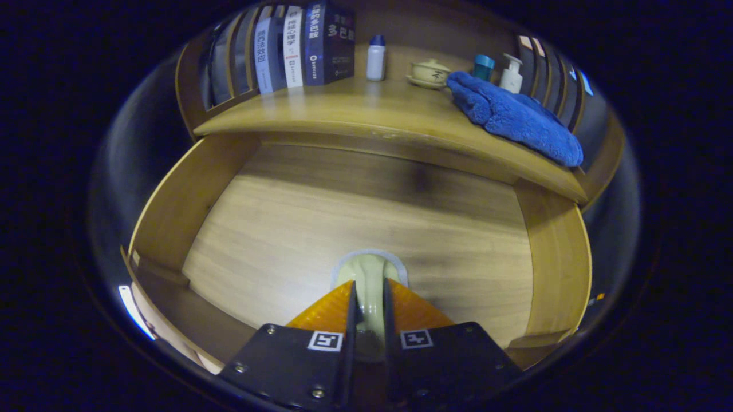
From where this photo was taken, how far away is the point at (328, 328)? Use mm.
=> The depth is 76 mm.
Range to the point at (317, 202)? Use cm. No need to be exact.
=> It's roughly 24 cm from the lens.
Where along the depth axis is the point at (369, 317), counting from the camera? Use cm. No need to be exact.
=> That's 11 cm.
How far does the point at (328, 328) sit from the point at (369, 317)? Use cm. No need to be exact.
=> It's about 5 cm.
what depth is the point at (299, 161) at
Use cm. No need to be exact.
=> Roughly 28 cm from the viewpoint.
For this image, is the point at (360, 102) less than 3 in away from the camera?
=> No.
